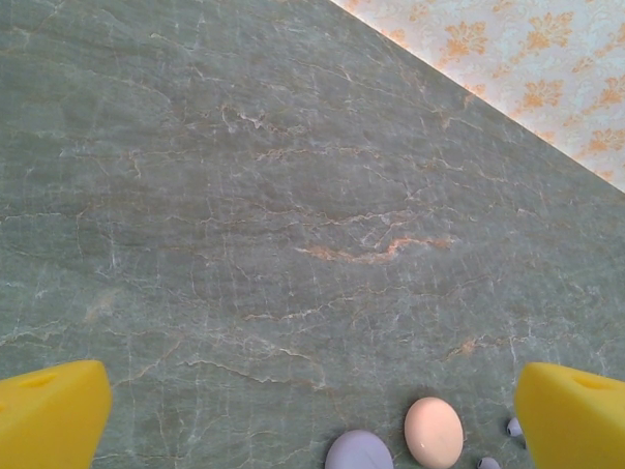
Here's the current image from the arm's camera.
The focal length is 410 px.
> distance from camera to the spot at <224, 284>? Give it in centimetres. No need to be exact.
28
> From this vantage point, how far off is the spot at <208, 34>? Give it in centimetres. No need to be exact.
36
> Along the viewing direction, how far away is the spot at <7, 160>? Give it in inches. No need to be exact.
10
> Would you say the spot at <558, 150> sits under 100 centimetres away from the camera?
yes
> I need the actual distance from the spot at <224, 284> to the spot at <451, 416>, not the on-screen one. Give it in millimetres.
201
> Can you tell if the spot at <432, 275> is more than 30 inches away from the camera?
no
